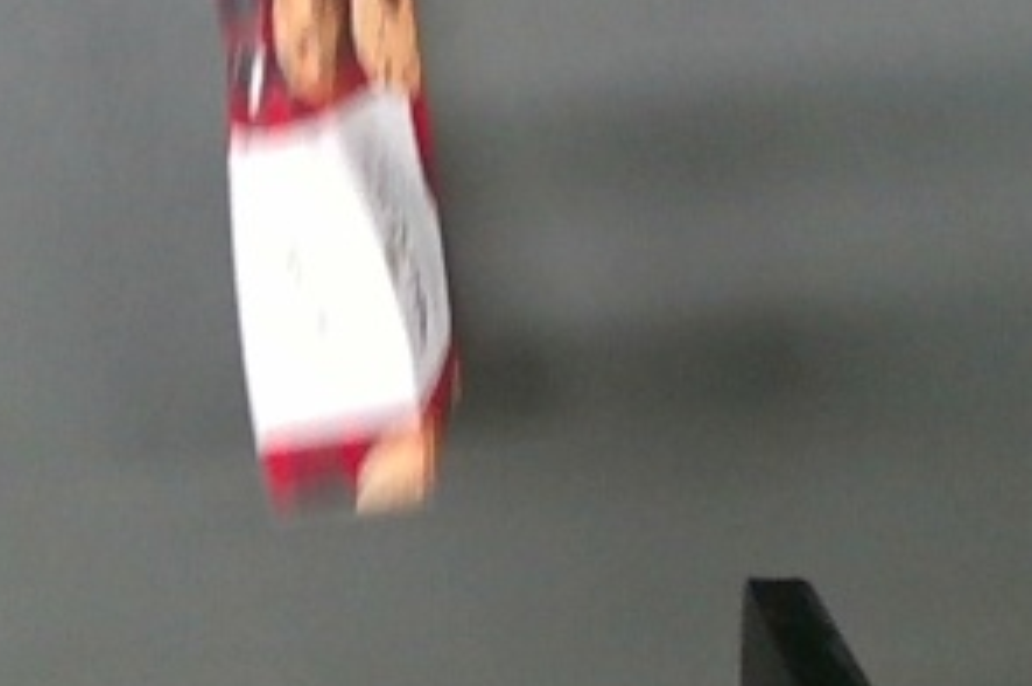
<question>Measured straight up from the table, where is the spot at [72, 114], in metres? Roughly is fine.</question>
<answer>~0.00 metres</answer>
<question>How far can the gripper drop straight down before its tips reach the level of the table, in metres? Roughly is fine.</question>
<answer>~0.24 metres</answer>
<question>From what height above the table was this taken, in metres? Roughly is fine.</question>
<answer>~0.39 metres</answer>
